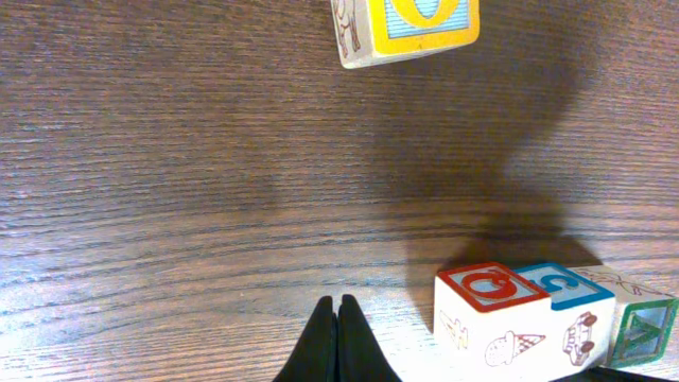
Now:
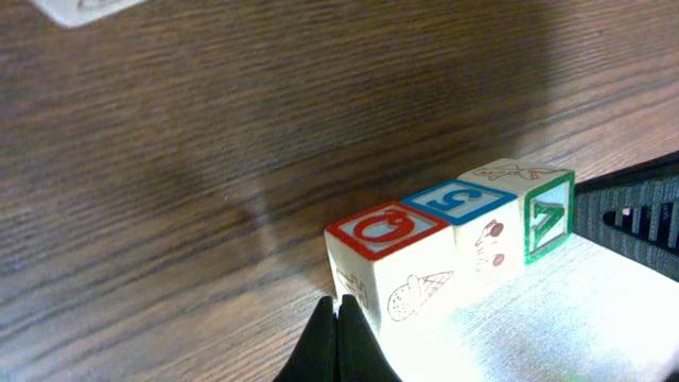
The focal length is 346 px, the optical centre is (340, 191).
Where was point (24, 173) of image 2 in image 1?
[280, 149]
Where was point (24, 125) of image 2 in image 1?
[294, 119]
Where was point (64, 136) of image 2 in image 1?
[310, 133]
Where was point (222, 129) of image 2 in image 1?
[403, 159]
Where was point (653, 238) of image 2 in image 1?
out of view
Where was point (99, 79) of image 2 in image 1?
[345, 102]
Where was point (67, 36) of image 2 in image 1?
[340, 72]
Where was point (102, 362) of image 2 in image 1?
[262, 297]
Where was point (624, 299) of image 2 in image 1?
out of view
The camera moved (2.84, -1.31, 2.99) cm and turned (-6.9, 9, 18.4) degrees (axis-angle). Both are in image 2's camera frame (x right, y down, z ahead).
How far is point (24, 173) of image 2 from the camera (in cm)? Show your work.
In image 1: (280, 149)
Lens distortion: small
Corrected for the turn = (280, 149) rotated by (6.9, -9, -18.4) degrees = (203, 135)
Disparity in x = 203 - 24 = 179 px
Pixels from centre = 203 - 340 = -137 px
Depth = (focal length · move right - pixels from centre · move ahead) / disparity = (346 · 2.84 - (-137) · 2.99) / 179 = (982.64 - (-409.63)) / 179 = 1392.27 / 179 = 7.8 cm
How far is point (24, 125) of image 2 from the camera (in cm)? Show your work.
In image 1: (294, 119)
Lens distortion: small
Corrected for the turn = (294, 119) rotated by (6.9, -9, -18.4) degrees = (206, 100)
Disparity in x = 206 - 24 = 182 px
Pixels from centre = 206 - 340 = -134 px
Depth = (focal length · move right - pixels from centre · move ahead) / disparity = (346 · 2.84 - (-134) · 2.99) / 182 = (982.64 - (-400.66)) / 182 = 1383.3 / 182 = 7.6 cm
